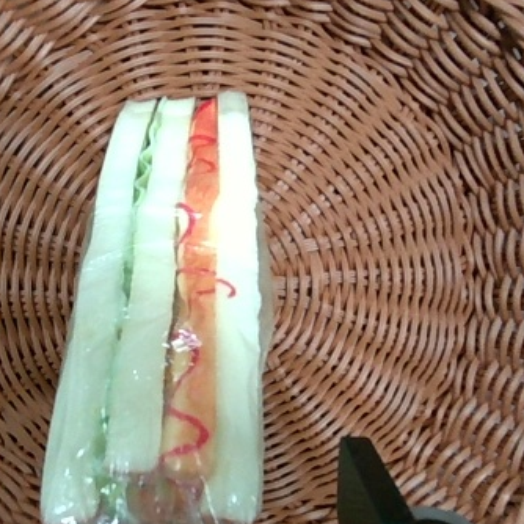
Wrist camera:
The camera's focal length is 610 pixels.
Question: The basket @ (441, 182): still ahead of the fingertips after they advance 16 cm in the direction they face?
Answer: no

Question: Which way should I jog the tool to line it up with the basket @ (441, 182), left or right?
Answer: Should be right.

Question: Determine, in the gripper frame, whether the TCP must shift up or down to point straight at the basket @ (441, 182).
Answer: The gripper should go up.

